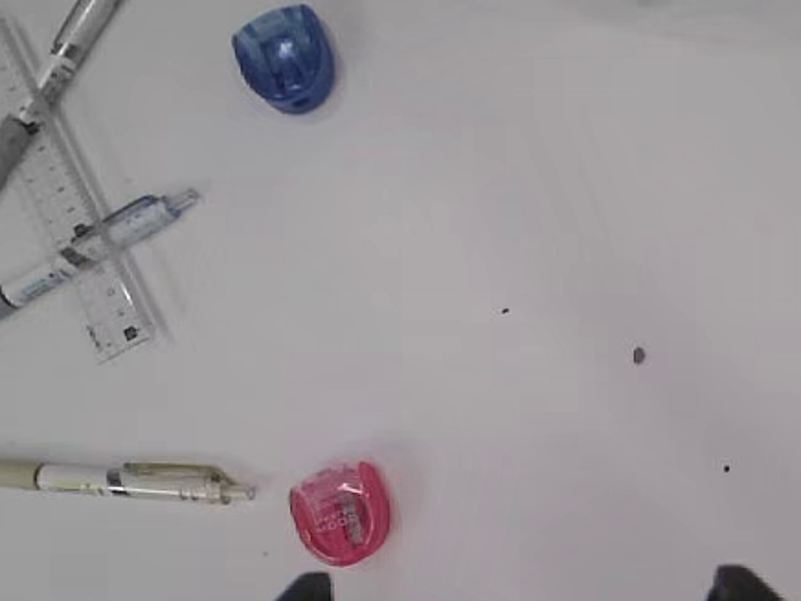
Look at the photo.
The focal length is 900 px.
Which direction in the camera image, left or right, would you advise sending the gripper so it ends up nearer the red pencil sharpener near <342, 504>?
Left.
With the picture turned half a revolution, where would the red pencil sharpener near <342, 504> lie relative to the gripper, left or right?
Right.
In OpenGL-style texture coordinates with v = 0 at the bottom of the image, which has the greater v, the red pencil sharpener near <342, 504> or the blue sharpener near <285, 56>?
The blue sharpener.
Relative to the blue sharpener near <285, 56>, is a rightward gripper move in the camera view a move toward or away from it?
Away from.
